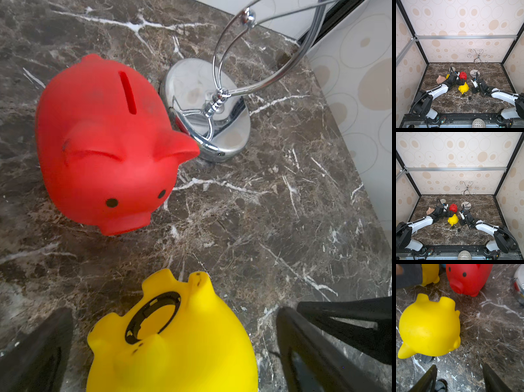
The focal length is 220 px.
Operator check: the red pig seen at (106,142) left or right of TCP?
Left.
Am I, at my fingertips, closer than 5.9 cm to the tipped-over yellow pig seen at (178,359)?
Yes.
Going 7 cm along the direction the fingers point: short of the red pig seen at (106,142) still?
No.
